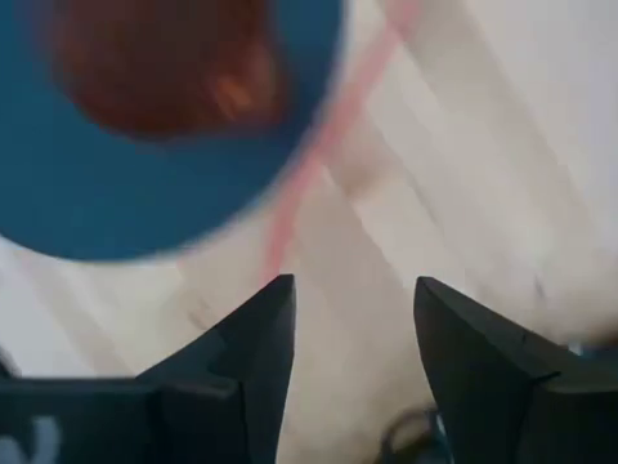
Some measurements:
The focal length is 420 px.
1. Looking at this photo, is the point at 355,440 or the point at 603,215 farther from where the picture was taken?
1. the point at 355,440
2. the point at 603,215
1. the point at 355,440
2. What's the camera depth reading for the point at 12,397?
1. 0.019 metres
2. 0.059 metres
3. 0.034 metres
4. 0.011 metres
3. 0.034 metres
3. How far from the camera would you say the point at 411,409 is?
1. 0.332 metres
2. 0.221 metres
1. 0.332 metres
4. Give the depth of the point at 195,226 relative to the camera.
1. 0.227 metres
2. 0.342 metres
2. 0.342 metres
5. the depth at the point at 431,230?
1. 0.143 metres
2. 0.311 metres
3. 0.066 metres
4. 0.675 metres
2. 0.311 metres
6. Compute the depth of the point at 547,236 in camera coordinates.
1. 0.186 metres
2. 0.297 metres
2. 0.297 metres
